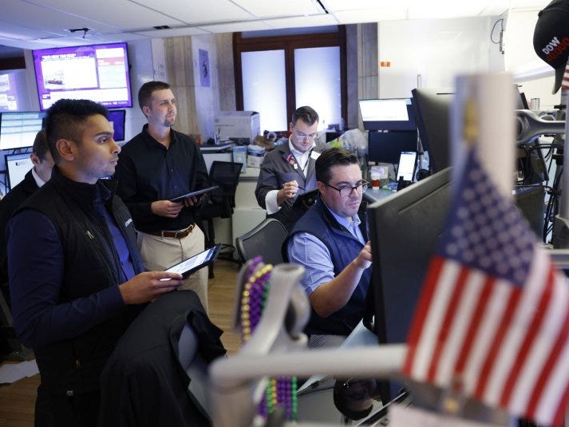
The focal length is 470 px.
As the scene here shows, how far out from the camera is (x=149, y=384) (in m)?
0.98

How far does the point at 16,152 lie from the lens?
17.6ft

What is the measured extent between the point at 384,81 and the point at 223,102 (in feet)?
9.88

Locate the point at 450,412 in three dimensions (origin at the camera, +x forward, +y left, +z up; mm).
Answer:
(341, -122, -146)

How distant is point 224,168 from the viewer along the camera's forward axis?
460cm

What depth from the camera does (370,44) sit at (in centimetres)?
610

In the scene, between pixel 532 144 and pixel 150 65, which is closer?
pixel 532 144

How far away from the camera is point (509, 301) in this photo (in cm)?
32

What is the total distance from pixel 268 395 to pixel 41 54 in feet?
22.4

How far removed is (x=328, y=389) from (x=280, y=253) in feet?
2.83

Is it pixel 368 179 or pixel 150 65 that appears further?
pixel 150 65

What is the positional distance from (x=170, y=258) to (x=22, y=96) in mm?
5076

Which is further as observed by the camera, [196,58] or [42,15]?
[196,58]

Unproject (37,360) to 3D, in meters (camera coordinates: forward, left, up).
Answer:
(1.45, 0.75, -0.45)

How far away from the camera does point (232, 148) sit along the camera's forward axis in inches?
189

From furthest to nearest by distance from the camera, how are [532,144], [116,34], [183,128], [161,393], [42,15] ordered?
[183,128] > [116,34] > [42,15] > [532,144] > [161,393]

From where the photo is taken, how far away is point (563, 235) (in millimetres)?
857

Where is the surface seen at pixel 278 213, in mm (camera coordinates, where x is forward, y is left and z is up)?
(2449, 33, 0)

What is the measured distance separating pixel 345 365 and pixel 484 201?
0.51 ft

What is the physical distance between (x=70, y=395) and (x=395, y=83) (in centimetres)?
471

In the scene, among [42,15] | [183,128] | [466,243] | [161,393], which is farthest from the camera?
[183,128]

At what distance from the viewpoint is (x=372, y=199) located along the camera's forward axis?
120 inches

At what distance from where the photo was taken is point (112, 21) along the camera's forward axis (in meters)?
4.65
